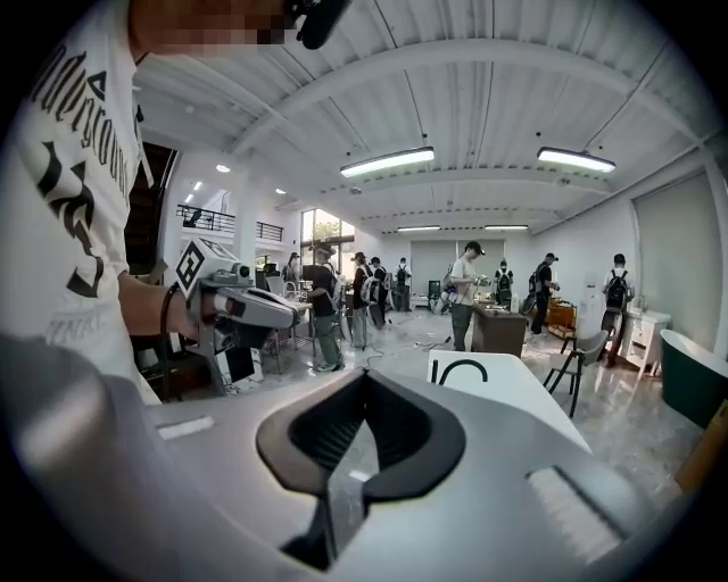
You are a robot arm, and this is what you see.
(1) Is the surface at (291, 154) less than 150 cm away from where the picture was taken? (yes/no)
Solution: no
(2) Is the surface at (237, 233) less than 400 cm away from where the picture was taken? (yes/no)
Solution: yes
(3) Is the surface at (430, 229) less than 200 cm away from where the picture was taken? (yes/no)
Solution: no
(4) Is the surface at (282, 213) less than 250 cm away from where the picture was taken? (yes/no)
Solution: no
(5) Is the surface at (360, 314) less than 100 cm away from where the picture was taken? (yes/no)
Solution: no
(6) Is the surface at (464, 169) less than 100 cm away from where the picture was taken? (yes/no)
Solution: no
